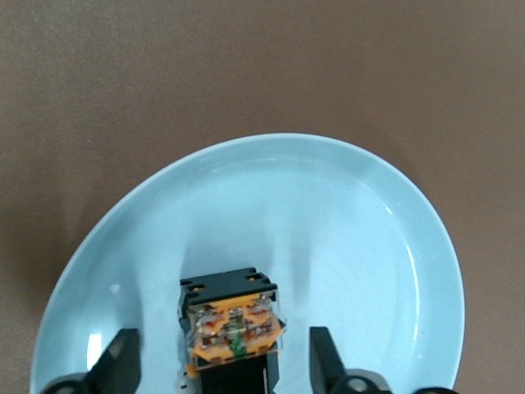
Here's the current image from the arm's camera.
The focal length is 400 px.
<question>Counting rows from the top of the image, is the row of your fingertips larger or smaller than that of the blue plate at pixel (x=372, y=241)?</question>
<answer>Larger</answer>
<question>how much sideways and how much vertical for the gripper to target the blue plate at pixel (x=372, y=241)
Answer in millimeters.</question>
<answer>66 mm to the right; 38 mm up</answer>
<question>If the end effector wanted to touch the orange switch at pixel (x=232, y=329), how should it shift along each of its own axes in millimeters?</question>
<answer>4 mm to the right; 16 mm up; 22 mm back</answer>
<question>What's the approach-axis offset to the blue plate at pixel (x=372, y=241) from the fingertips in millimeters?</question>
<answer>Around 25 mm</answer>
